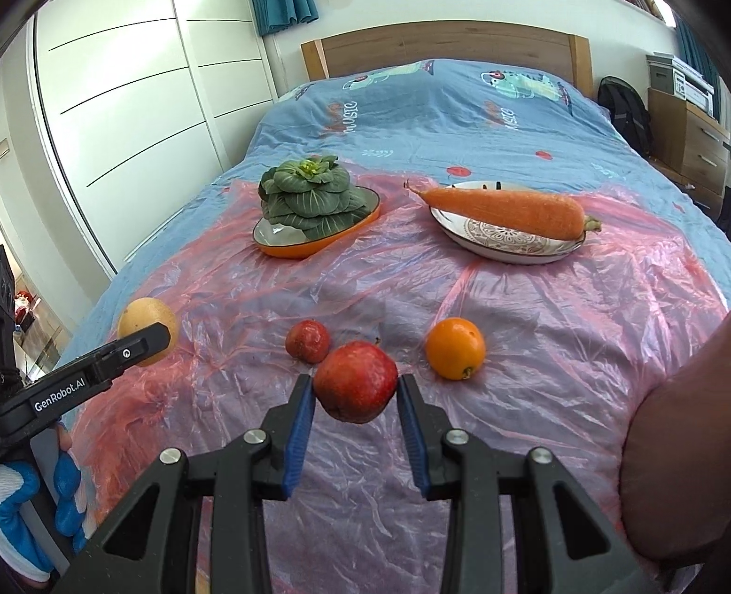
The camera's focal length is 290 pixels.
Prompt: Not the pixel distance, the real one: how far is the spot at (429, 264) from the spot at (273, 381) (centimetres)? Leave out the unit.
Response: 17.0

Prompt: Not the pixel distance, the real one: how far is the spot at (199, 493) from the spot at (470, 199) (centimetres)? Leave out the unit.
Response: 32.1

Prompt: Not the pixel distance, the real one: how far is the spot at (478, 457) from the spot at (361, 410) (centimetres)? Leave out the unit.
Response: 5.0

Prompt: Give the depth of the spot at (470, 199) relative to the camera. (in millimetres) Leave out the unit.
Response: 284

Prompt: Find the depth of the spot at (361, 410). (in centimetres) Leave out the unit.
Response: 10.5

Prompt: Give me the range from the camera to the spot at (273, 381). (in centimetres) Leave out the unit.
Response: 20.4

